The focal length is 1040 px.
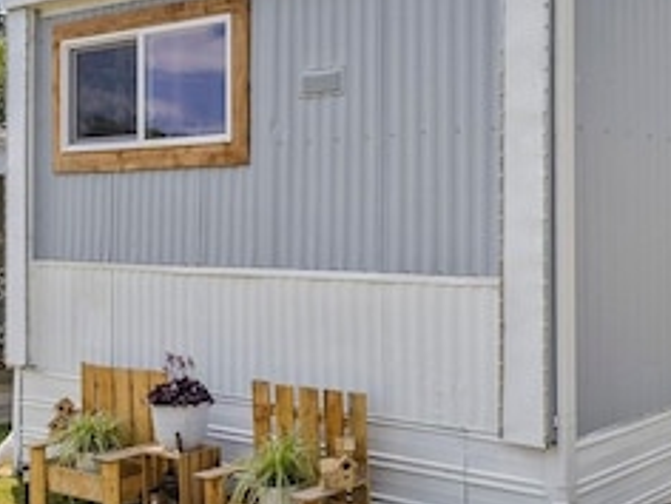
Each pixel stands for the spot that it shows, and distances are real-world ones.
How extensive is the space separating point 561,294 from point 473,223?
0.55m

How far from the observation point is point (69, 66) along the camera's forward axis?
6.76 metres

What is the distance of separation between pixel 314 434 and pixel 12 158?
309 centimetres

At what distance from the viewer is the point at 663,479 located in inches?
201

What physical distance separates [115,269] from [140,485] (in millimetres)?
1368

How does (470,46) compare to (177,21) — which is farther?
(177,21)

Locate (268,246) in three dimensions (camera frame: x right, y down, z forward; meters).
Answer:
(-0.33, -0.03, 5.62)

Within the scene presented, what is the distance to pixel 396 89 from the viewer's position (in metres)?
5.01

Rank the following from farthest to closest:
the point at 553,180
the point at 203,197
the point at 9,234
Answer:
1. the point at 9,234
2. the point at 203,197
3. the point at 553,180

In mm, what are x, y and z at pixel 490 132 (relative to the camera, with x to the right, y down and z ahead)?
(697, -537, 4615)

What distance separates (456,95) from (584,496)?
1907mm

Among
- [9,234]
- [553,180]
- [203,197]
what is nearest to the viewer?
[553,180]

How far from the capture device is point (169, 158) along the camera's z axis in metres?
6.13

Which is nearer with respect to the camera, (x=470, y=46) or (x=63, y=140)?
(x=470, y=46)

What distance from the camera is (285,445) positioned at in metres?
5.04

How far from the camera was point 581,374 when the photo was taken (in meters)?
4.58

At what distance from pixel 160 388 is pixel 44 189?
1961 mm

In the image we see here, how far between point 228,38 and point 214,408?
200cm

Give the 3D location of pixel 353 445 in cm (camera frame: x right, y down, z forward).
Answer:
(10, 89, 490)

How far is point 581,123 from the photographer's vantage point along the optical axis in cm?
458

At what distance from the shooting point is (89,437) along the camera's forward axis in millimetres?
6097

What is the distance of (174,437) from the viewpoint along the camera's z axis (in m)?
5.56

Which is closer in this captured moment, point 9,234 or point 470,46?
point 470,46
